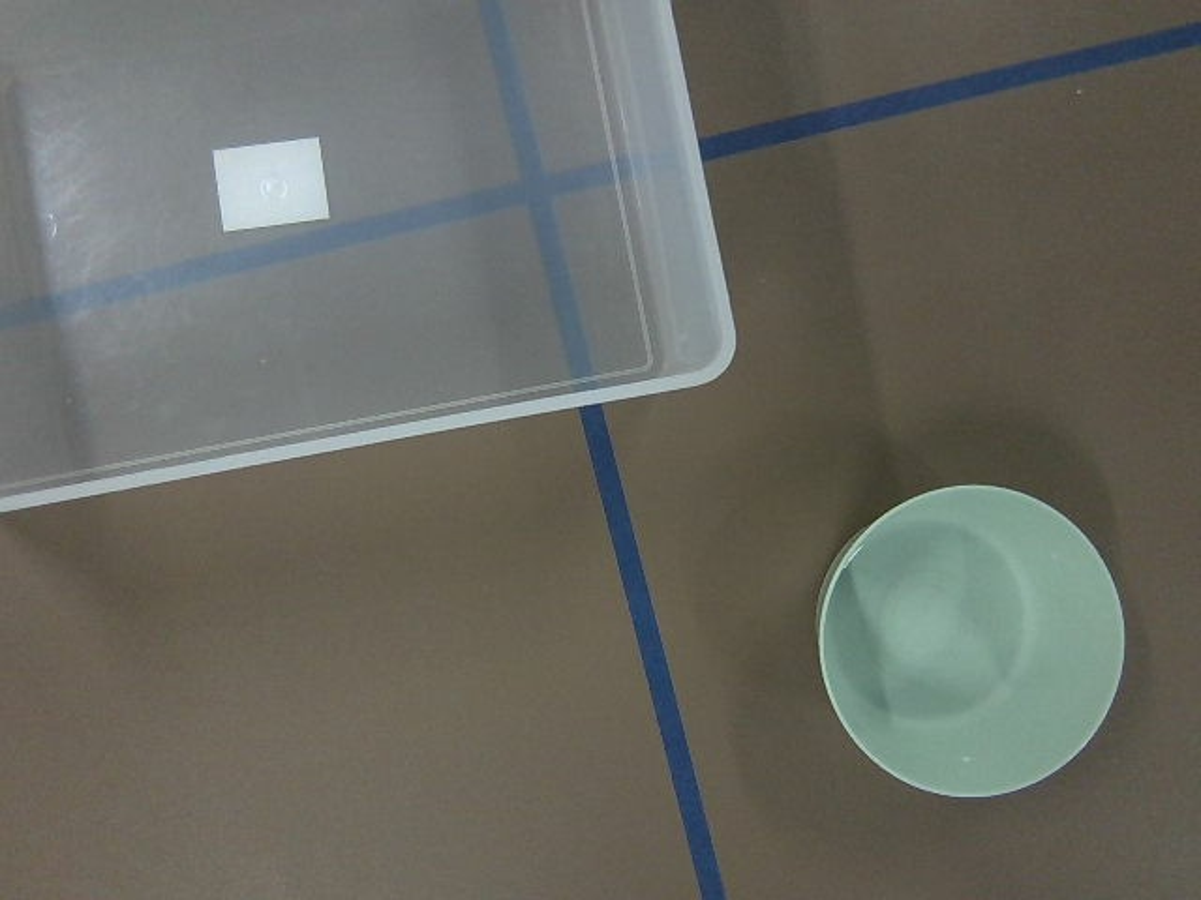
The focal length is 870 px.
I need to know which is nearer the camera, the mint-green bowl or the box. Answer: box
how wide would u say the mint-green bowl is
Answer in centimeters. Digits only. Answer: 11.9
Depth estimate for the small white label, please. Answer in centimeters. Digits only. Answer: 36.9
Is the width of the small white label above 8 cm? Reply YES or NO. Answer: NO
